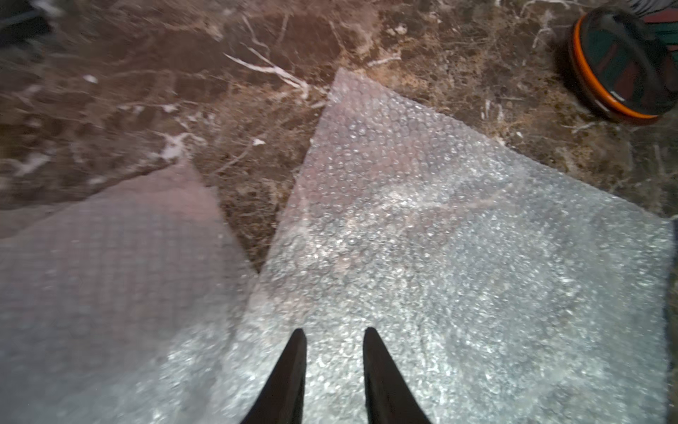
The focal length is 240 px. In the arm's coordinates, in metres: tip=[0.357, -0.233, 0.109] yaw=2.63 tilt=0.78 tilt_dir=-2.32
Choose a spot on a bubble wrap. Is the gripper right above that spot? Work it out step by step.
Bubble wrap: at (502, 271)
Spot straight below the gripper: (305, 311)
Error right in the image ≈ 0.189 m
Error up in the image ≈ 0.028 m
Image right, in the arm's axes = (cos(yaw), sin(yaw)) = (cos(2.63), sin(2.63)) = (-0.872, 0.490)
Image up, in the arm's axes = (-sin(yaw), cos(yaw)) = (-0.490, -0.872)
Move = error right · image right + error up · image up = 0.189 · (-0.872, 0.490) + 0.028 · (-0.490, -0.872) = (-0.179, 0.068) m
Goal = tip + move = (0.357, -0.233) + (-0.179, 0.068) = (0.178, -0.165) m
Distance to move = √((-0.179)² + 0.068²) = 0.191 m
Lined up (within 0.02 m)? 0.191 ≥ 0.02, so no
